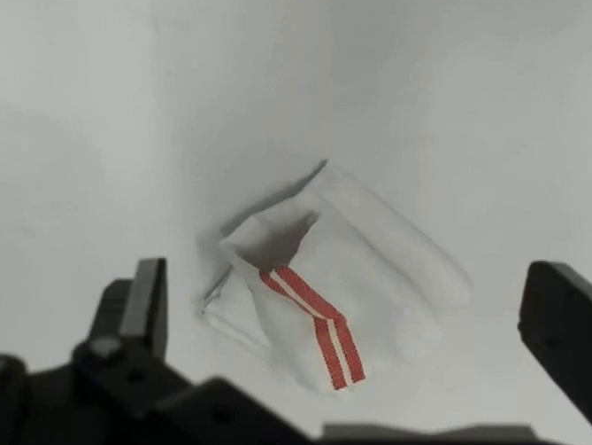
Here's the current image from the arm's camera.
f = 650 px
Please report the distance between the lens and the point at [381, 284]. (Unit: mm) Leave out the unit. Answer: 511
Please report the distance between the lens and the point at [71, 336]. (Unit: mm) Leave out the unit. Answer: 527
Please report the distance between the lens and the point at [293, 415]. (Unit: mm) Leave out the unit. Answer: 567
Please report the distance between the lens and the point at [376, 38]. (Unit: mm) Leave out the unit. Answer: 425
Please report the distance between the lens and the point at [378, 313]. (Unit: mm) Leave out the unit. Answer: 524
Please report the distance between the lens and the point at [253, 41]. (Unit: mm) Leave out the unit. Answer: 422
